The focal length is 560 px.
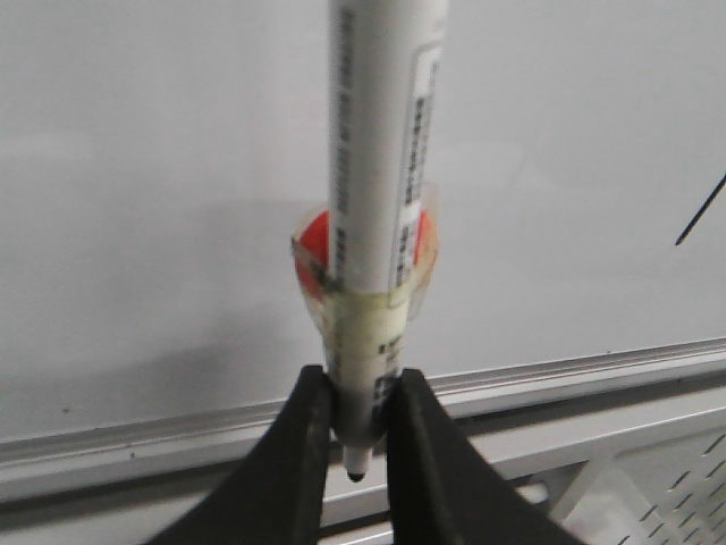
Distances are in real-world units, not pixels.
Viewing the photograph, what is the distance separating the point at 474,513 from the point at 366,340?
3.3cm

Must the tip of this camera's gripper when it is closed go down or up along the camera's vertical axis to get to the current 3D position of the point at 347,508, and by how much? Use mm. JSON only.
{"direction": "down", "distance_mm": 65}

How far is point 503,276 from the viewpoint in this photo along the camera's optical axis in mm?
173

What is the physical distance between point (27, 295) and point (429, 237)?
87mm

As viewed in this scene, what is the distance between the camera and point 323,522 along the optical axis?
0.215 metres

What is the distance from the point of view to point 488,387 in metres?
0.205

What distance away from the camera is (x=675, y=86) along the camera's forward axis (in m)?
0.151

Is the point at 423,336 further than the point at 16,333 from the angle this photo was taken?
Yes

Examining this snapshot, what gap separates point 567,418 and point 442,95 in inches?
7.71

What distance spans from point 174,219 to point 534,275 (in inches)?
4.42

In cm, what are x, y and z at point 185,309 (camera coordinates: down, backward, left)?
(1.4, -13.6, 4.3)

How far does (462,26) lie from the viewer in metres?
0.118

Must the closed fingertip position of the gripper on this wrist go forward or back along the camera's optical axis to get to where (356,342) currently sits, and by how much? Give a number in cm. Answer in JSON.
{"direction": "back", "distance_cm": 2.2}

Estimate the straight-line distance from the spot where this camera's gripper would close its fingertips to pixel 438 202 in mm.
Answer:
57

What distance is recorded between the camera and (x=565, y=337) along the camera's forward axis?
20.8 cm

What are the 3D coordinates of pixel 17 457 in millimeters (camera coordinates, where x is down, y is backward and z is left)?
(53, -144, 88)

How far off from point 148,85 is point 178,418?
97 mm

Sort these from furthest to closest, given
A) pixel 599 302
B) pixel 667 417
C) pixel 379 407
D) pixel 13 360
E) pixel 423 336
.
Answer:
pixel 667 417, pixel 599 302, pixel 423 336, pixel 13 360, pixel 379 407

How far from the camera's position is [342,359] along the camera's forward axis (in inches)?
3.87

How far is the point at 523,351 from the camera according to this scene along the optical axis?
20.3 cm

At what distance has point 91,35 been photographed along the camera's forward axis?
9.5 centimetres

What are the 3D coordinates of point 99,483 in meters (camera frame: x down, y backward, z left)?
(0.064, -0.156, 0.073)

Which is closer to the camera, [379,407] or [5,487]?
[379,407]

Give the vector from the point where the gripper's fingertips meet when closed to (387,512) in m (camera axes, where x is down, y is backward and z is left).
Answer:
(0.083, -0.133, -0.011)

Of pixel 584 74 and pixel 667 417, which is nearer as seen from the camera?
pixel 584 74

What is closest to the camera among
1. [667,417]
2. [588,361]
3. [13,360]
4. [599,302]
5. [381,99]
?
[381,99]
